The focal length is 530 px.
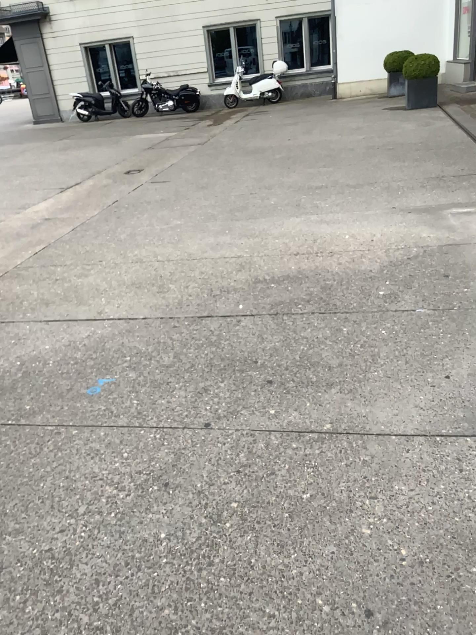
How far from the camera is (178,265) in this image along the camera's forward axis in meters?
4.47

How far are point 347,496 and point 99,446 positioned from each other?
113cm

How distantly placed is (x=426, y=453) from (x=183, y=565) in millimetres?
1013

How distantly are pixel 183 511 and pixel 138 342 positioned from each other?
4.80ft

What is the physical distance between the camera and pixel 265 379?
2.72 meters

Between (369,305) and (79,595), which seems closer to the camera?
(79,595)

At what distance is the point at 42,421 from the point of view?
2.66 meters

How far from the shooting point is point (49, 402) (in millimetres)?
2820

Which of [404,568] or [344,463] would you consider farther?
[344,463]

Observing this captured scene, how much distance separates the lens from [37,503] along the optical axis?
7.02ft

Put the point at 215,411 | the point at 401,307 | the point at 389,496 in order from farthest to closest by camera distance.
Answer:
the point at 401,307 > the point at 215,411 > the point at 389,496

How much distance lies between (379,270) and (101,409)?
2.21 meters

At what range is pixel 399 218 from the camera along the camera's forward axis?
4922 millimetres

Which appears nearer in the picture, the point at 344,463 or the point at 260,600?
the point at 260,600

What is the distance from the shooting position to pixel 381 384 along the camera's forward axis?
2.56m

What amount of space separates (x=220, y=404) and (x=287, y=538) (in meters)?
0.87

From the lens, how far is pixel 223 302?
12.0 feet

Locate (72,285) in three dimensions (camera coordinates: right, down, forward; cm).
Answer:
(-135, -21, 437)

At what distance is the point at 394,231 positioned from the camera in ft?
15.2

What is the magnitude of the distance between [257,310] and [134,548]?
187 centimetres

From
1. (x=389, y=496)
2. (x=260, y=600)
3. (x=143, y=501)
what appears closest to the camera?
(x=260, y=600)

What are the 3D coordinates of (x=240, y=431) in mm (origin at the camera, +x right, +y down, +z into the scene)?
(16, 540, 2373)

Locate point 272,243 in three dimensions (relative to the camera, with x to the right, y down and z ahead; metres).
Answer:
(0.32, -0.60, 4.71)
